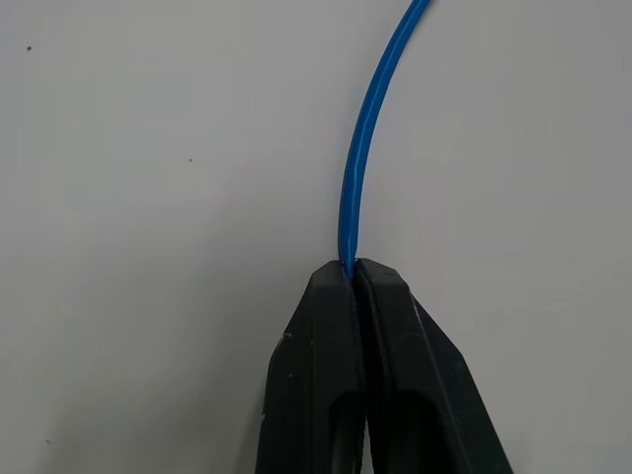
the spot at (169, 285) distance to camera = 10cm
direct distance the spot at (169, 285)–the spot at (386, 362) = 6cm
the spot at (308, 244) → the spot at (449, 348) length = 5cm
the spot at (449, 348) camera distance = 7cm
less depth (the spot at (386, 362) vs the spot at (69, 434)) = the spot at (386, 362)
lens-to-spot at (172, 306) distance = 10cm
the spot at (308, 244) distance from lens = 10cm
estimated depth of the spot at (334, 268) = 9cm
